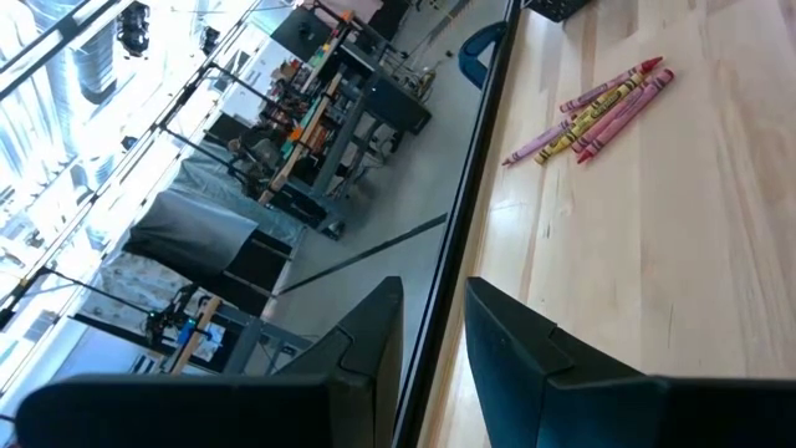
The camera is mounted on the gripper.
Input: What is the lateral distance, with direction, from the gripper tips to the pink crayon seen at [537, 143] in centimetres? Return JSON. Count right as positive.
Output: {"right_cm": 12.8}
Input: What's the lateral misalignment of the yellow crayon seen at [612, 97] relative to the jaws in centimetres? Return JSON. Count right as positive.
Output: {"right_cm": 17.1}
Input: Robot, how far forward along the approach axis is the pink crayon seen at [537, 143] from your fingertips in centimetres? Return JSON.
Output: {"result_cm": 31.7}
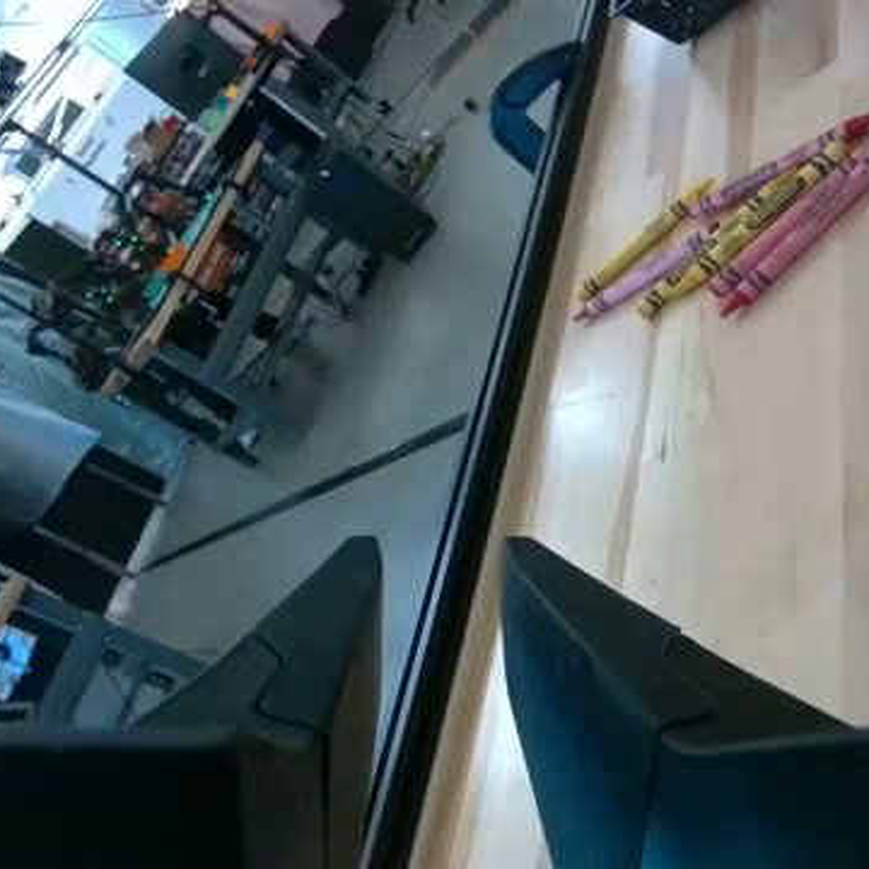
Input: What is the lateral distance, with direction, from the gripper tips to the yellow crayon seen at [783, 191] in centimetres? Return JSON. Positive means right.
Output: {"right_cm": 17.0}
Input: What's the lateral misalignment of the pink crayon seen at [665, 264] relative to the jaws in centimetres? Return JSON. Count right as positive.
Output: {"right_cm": 13.7}
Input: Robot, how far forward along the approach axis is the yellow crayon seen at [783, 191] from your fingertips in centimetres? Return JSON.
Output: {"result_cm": 26.8}
